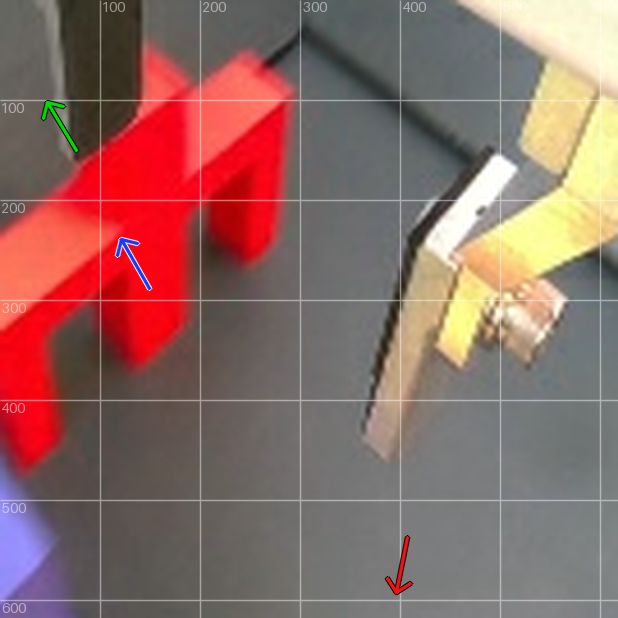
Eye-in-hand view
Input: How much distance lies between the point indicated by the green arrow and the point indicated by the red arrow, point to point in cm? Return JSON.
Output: {"answer_cm": 23.6}
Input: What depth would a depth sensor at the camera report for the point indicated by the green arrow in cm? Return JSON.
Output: {"answer_cm": 34.5}
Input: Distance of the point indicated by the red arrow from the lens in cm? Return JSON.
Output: {"answer_cm": 28.1}
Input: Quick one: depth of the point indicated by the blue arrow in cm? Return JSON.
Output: {"answer_cm": 26.8}
